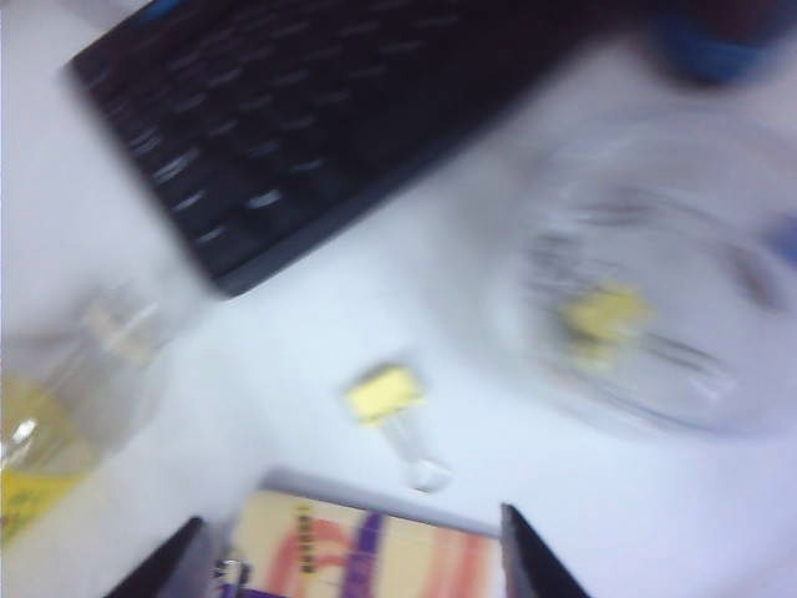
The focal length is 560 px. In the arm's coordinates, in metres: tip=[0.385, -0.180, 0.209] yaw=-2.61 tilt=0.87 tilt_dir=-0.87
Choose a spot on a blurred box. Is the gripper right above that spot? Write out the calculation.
Blurred box: pixel (735, 399)
Spot straight below the gripper: (446, 517)
Gap right in the image ≈ 0.108 m
Gap up in the image ≈ 0.044 m
Image right, in the arm's axes = (cos(yaw), sin(yaw)) = (cos(-2.61), sin(-2.61)) = (-0.862, -0.507)
Image up, in the arm's axes = (-sin(yaw), cos(yaw)) = (0.507, -0.862)
Move = gap right × image right + gap up × image up = 0.108 × (-0.862, -0.507) + 0.044 × (0.507, -0.862) = (-0.071, -0.093) m
Target = tip + move = (0.385, -0.180) + (-0.071, -0.093) = (0.314, -0.273) m
Distance to move = √((-0.071)² + (-0.093)²) = 0.117 m
Lined up (within 0.02 m)? 0.117 ≥ 0.02, so no
